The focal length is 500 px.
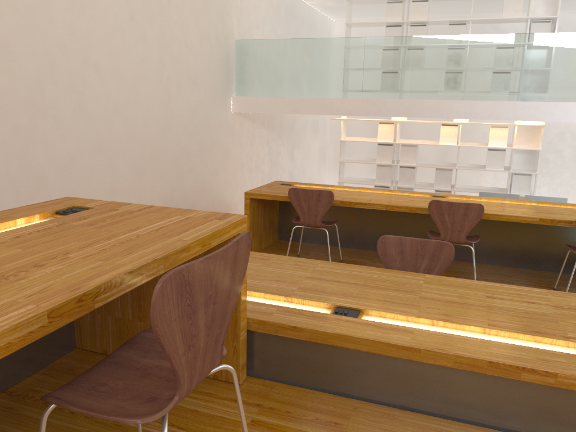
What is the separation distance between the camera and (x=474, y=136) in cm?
1102

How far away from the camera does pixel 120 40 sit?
4742mm

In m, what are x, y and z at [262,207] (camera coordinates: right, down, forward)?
(-0.24, -0.08, 4.63)

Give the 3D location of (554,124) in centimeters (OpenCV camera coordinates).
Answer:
(558, -193, 1044)

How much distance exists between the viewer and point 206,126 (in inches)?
253

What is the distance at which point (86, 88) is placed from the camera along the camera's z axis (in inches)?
173

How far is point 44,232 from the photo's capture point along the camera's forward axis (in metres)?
1.39

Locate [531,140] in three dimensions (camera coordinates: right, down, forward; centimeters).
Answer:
(352, -108, 720)

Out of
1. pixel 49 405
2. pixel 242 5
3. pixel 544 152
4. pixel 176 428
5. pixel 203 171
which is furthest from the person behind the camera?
pixel 544 152

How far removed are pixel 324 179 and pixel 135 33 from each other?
7609mm

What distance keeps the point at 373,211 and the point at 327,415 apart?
129 inches

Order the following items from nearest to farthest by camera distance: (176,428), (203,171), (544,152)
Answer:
(176,428) < (203,171) < (544,152)

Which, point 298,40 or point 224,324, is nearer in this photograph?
point 224,324

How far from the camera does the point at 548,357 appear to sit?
1541 millimetres

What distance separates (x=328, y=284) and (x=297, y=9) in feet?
26.9

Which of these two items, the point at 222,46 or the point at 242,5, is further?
the point at 242,5

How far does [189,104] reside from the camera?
237 inches

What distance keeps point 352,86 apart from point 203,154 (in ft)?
7.02

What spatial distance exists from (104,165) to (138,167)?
525 mm

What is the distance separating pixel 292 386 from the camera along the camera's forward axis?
177 cm

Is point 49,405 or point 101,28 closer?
point 49,405

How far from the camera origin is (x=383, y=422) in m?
1.58

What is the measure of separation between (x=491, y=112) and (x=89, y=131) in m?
4.48
